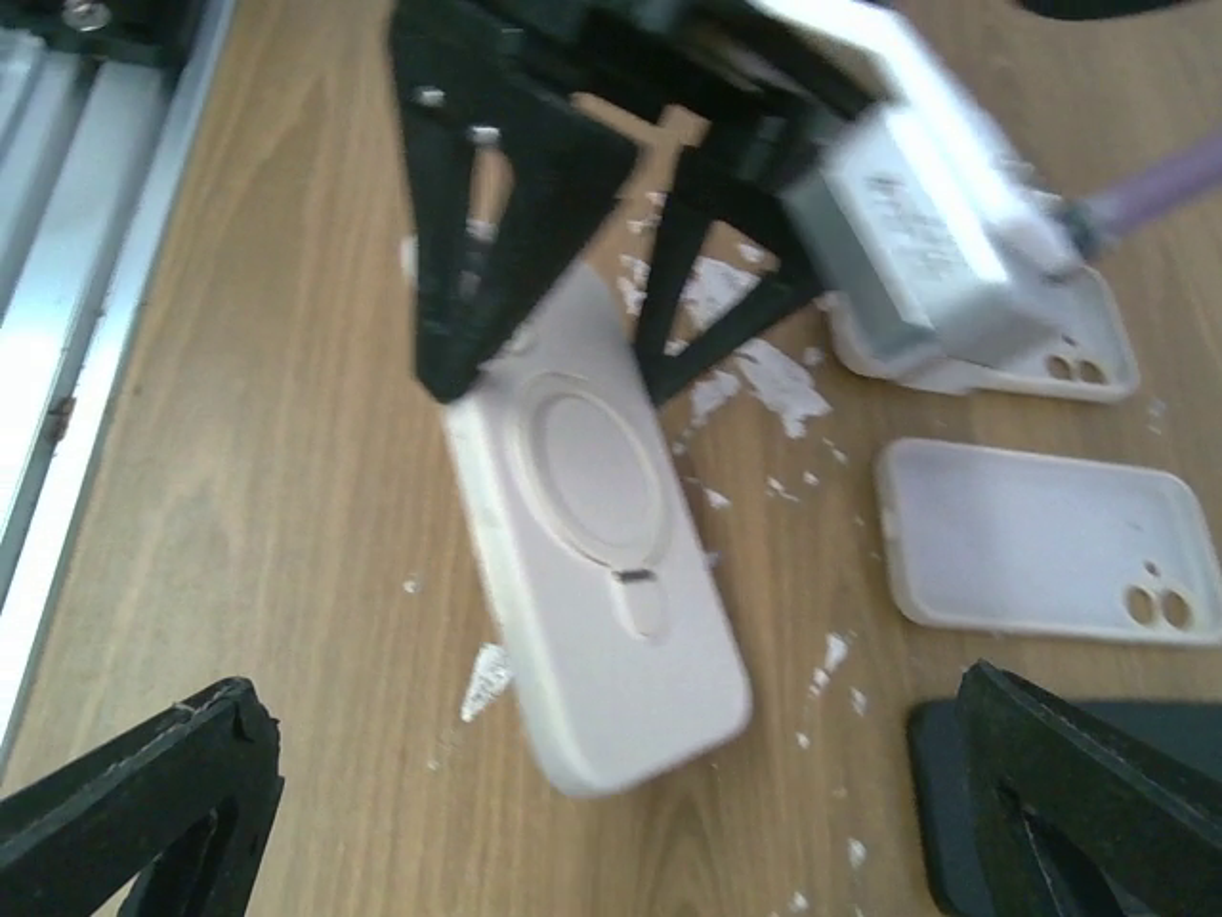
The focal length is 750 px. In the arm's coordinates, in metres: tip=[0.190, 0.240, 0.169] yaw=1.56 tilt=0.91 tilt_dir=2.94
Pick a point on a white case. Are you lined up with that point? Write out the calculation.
White case: pixel (604, 602)
Going straight down, the gripper lands at: (544, 749)
Error right in the image ≈ 0.015 m
Error up in the image ≈ 0.033 m
Image right, in the arm's axes = (cos(yaw), sin(yaw)) = (cos(1.56), sin(1.56)) = (0.011, 1.000)
Image up, in the arm's axes = (-sin(yaw), cos(yaw)) = (-1.000, 0.011)
Move = error right × image right + error up × image up = 0.015 × (0.011, 1.000) + 0.033 × (-1.000, 0.011) = (-0.033, 0.015) m
New position = tip + move = (0.190, 0.240) + (-0.033, 0.015) = (0.157, 0.255) m
Distance to move = √((-0.033)² + 0.015²) = 0.036 m
Lined up (within 0.02 m)? 0.036 ≥ 0.02, so no
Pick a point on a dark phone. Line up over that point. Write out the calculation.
Dark phone: pixel (1186, 730)
Going straight down, the gripper lands at: (544, 749)
Error right in the image ≈ 0.258 m
Error up in the image ≈ 0.012 m
Image right, in the arm's axes = (cos(yaw), sin(yaw)) = (cos(1.56), sin(1.56)) = (0.011, 1.000)
Image up, in the arm's axes = (-sin(yaw), cos(yaw)) = (-1.000, 0.011)
Move = error right × image right + error up × image up = 0.258 × (0.011, 1.000) + 0.012 × (-1.000, 0.011) = (-0.009, 0.258) m
New position = tip + move = (0.190, 0.240) + (-0.009, 0.258) = (0.181, 0.498) m
Distance to move = √((-0.009)² + 0.258²) = 0.258 m
Already lined up (within 0.02 m)? 0.258 ≥ 0.02, so no
